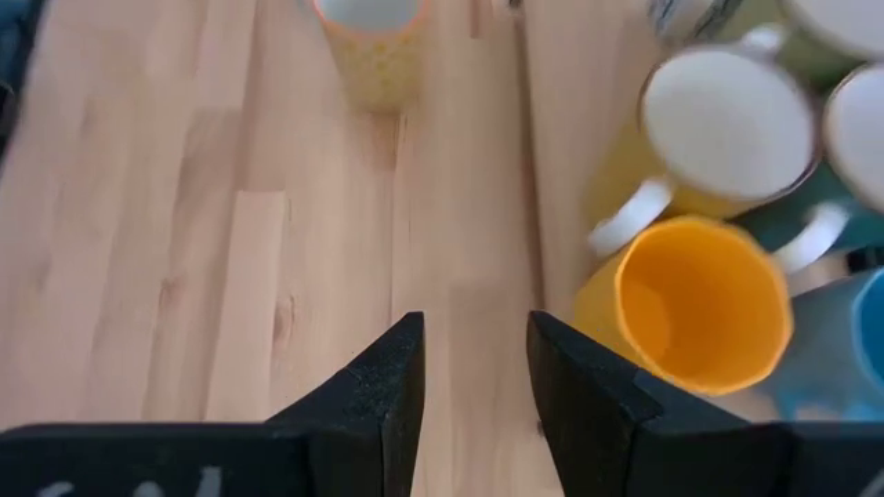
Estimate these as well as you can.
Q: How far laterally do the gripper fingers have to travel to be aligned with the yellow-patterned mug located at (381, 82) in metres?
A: 0.056 m to the left.
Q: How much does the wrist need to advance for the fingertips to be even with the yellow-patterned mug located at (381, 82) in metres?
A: Around 0.284 m.
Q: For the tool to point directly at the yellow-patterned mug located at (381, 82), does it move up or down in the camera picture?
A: Up.
